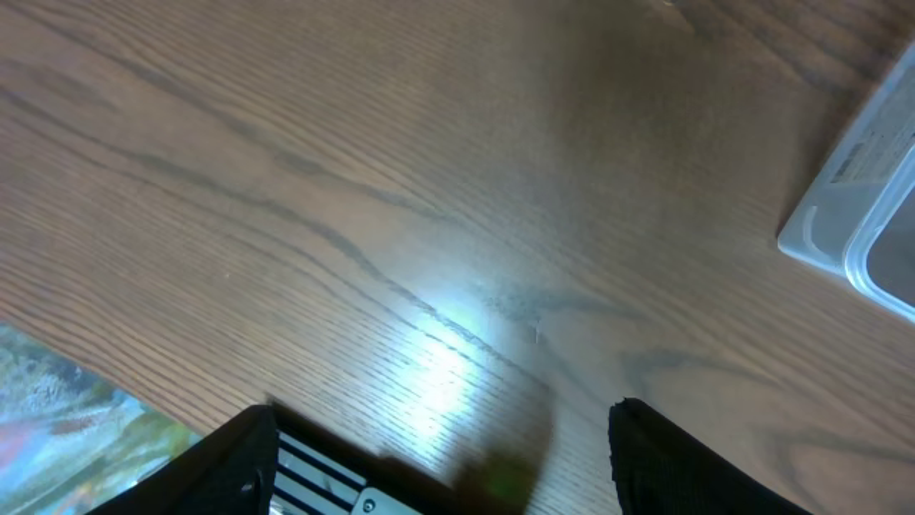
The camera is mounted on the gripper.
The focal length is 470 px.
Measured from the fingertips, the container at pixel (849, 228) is nine inches away.
